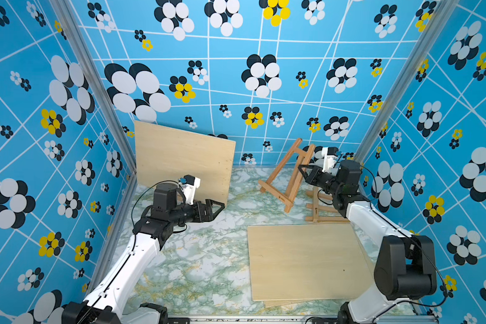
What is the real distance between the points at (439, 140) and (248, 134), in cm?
71.3
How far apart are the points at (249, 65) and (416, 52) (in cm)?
58.8
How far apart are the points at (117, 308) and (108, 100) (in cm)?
85.8
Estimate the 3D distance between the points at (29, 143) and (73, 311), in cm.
50.1
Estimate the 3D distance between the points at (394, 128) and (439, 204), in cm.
36.4
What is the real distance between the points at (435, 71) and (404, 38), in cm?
15.5
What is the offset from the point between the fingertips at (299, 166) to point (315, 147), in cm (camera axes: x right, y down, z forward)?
4.9, -6.9, -3.0
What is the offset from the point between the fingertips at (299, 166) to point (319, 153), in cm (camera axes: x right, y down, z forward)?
4.8, -4.2, -7.3
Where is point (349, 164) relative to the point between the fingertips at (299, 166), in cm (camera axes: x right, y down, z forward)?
9.8, 0.9, -18.0
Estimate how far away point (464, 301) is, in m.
0.671
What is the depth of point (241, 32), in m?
0.797
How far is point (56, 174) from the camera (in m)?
0.723
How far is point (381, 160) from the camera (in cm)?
105.4
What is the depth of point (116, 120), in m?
1.030
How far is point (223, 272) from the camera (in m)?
0.881
